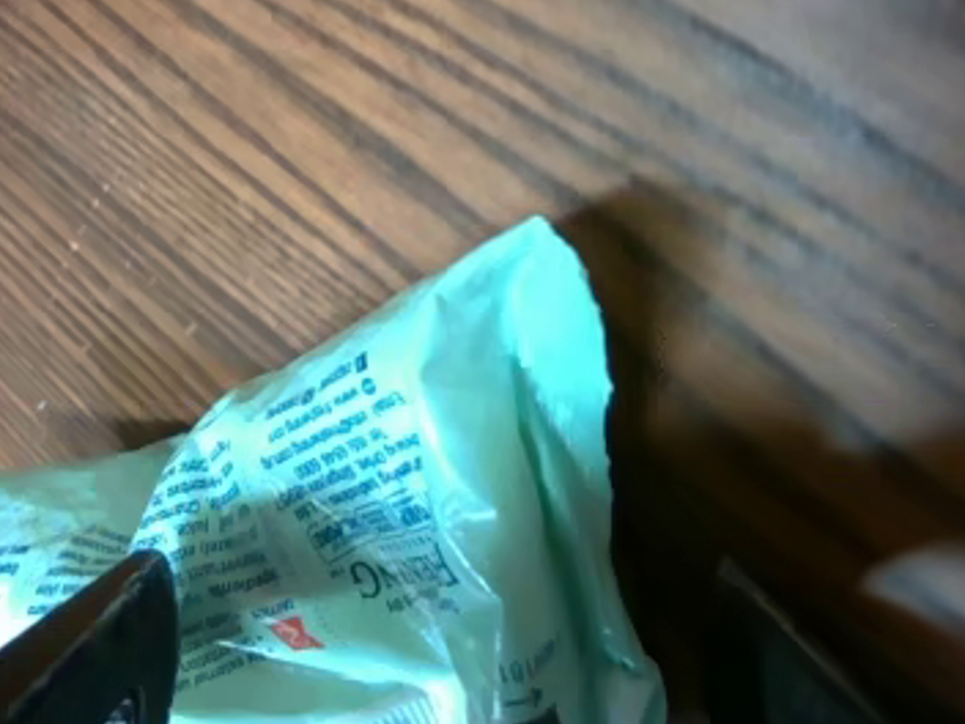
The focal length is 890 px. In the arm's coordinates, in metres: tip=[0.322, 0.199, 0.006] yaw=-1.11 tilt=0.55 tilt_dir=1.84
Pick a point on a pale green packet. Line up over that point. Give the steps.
Pale green packet: at (371, 511)
Spot straight below the gripper: (436, 601)
Error right in the picture ≈ -0.004 m
Error up in the picture ≈ 0.014 m
Picture right, in the arm's axes = (cos(yaw), sin(yaw)) = (cos(-1.11), sin(-1.11)) = (0.445, -0.896)
Picture up, in the arm's axes = (-sin(yaw), cos(yaw)) = (0.896, 0.445)
Move = error right × picture right + error up × picture up = -0.004 × (0.445, -0.896) + 0.014 × (0.896, 0.445) = (0.011, 0.010) m
Target = tip + move = (0.322, 0.199) + (0.011, 0.010) = (0.333, 0.209) m
Length of the move = √(0.011² + 0.010²) = 0.015 m
Lined up already (within 0.02 m)? 0.015 < 0.02, so yes
